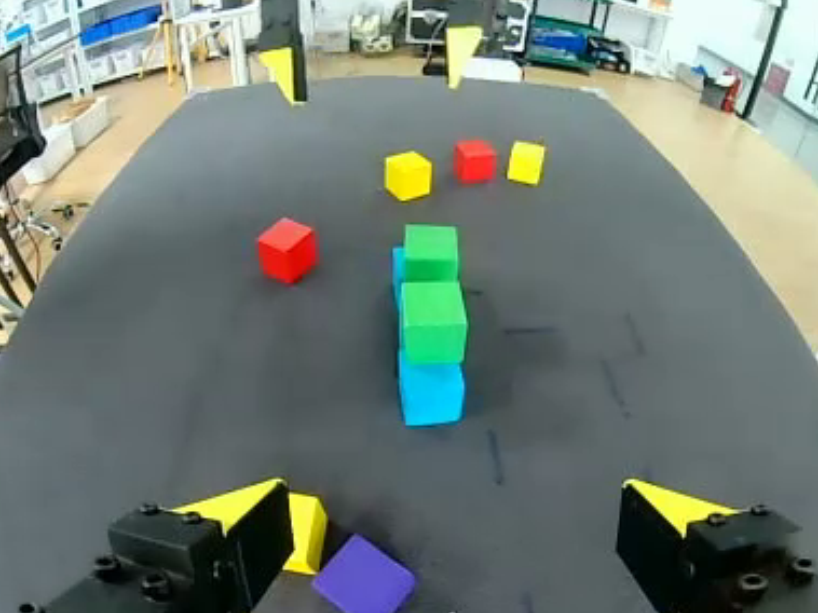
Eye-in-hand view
[request] What is the Euclidean distance between the purple cube @ (363,581) and the yellow cube @ (406,169)? Give it in inches. Answer in JSON.
[reply] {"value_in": 12.4}
[request] Judging by the image, how wide do you think the green cube @ (430,305) is? Give it in inches. Answer in JSON.
[reply] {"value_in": 1.2}
[request] So how far is the green cube @ (430,305) from the red cube @ (288,247)? Give it in inches. Answer in JSON.
[reply] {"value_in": 5.0}
[request] Can you tell me which is farther away, the green cube @ (430,305) or the red cube @ (288,247)? Answer in JSON.
[reply] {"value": "red cube"}
[request] I'm trying to tell which is farther from the camera, the purple cube @ (363,581) or the yellow cube @ (406,169). Answer in JSON.
[reply] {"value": "yellow cube"}
